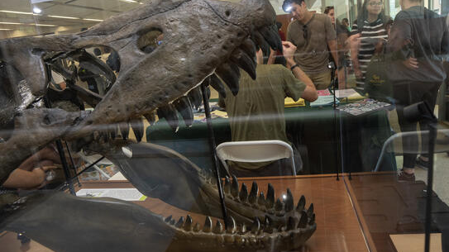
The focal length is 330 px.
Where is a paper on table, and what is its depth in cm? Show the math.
Position in the image: (112, 193)
Edges: (77, 192), (146, 197)
Span in pixels = sqrt((146 - 77)**2 + (197 - 192)**2) = 69 px
Actual span ~ 28.2 cm
Depth = focal length * actual span / span in pixels = 330 * 28.2 / 69 = 134.9 cm
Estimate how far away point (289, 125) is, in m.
1.80
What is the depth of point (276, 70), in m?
1.57
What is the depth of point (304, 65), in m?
1.64
